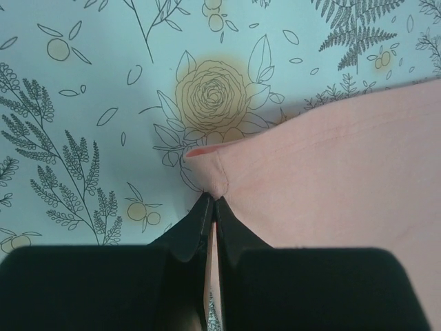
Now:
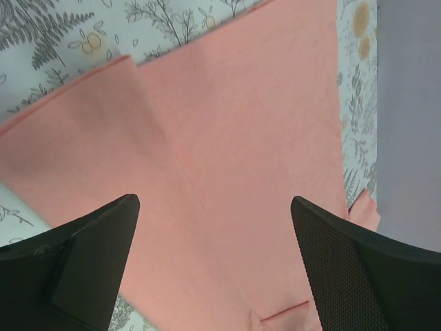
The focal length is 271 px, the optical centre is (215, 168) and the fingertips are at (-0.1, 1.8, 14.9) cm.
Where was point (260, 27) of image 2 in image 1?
out of view
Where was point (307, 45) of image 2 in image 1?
out of view
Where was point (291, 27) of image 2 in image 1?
out of view
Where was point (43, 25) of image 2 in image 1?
[361, 34]
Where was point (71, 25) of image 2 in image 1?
[377, 40]
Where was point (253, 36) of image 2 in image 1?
out of view
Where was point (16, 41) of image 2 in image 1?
[339, 42]
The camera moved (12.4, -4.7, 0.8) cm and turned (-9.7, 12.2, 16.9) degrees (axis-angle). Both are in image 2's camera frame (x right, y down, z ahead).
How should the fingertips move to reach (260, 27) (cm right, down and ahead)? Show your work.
In image 1: out of view, so can't triangulate
Estimated depth ≈ 25.0 cm
Right of the camera ≈ 4.3 cm
Down from the camera ≈ -13.1 cm
From the fingertips = (right, down, depth) - fingertips = (4.3, -13.1, 25.0) - (-0.1, 1.8, 14.9) = (4.4, -14.9, 10.1) cm
Is that point where the fingertips would close? no
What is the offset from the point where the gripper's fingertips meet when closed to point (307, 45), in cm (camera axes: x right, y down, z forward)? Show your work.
In image 1: out of view, so can't triangulate
Estimated depth ≈ 29.6 cm
Right of the camera ≈ 10.2 cm
Down from the camera ≈ -13.5 cm
From the fingertips = (right, down, depth) - fingertips = (10.2, -13.5, 29.6) - (-0.1, 1.8, 14.9) = (10.3, -15.3, 14.7) cm
Is that point where the fingertips would close? no
